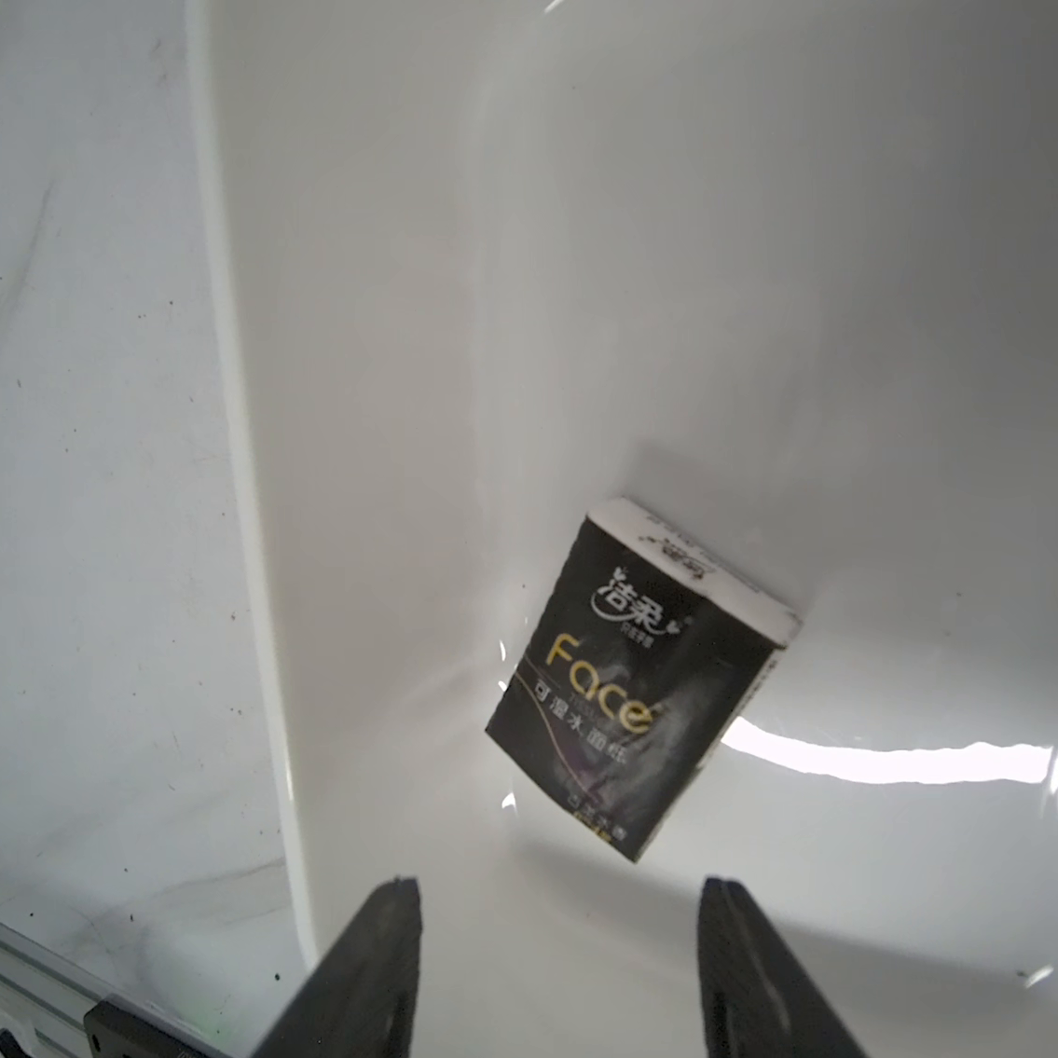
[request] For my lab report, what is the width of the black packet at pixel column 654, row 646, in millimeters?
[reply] 44
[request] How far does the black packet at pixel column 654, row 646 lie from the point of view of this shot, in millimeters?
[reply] 129
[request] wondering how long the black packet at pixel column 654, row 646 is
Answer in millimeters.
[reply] 63
